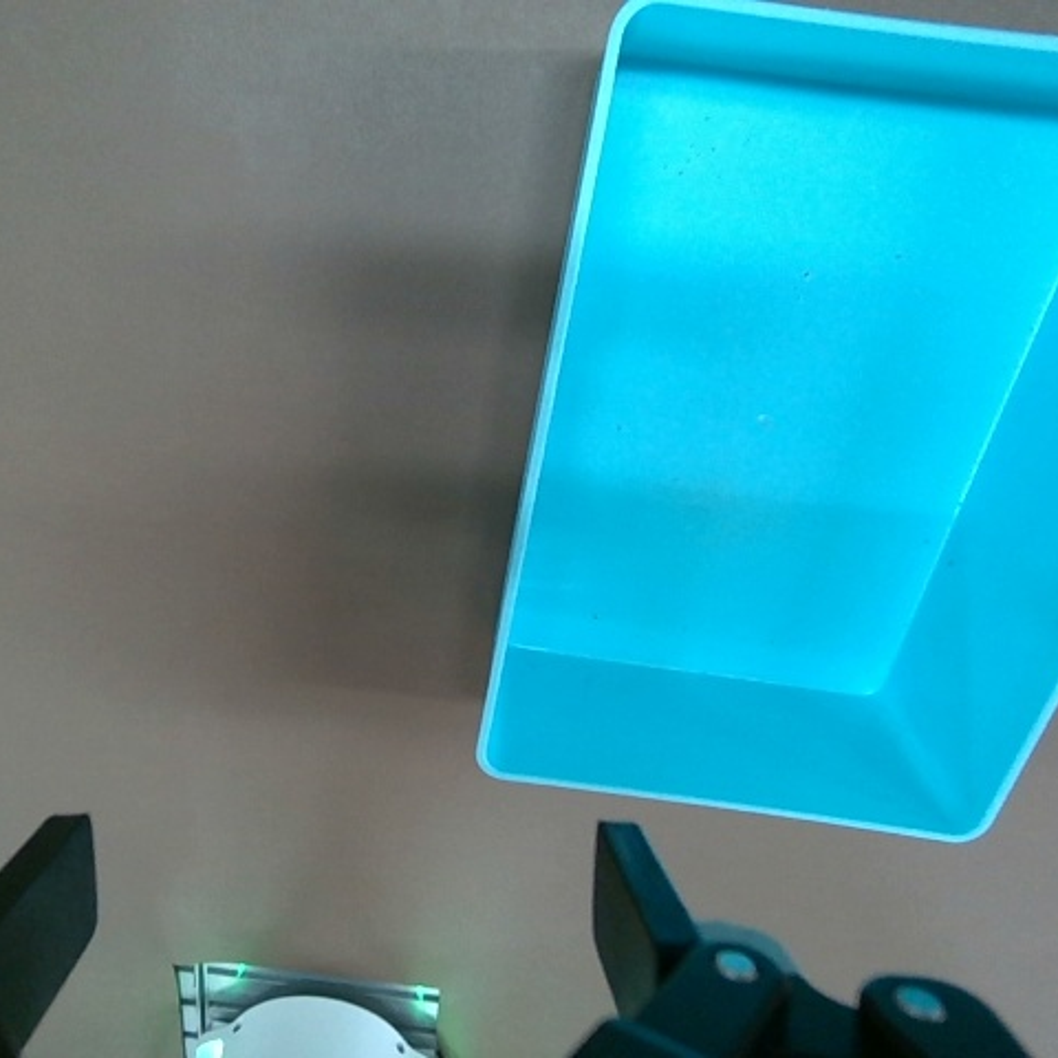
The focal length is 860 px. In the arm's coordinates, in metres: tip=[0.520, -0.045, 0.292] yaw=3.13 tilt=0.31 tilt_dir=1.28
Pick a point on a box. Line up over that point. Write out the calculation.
Box: at (735, 728)
Where the gripper would land: (429, 416)
Offset right in the image ≈ 0.162 m
Offset up in the image ≈ -0.156 m
Image right, in the arm's axes = (cos(yaw), sin(yaw)) = (cos(3.13), sin(3.13)) = (-1.000, 0.012)
Image up, in the arm's axes = (-sin(yaw), cos(yaw)) = (-0.012, -1.000)
Move = offset right × image right + offset up × image up = 0.162 × (-1.000, 0.012) + (-0.156) × (-0.012, -1.000) = (-0.160, 0.158) m
Target = tip + move = (0.520, -0.045) + (-0.160, 0.158) = (0.360, 0.113) m
Length of the move = √((-0.160)² + 0.158²) = 0.225 m
Lined up before the move (within 0.02 m)? 0.225 ≥ 0.02, so no
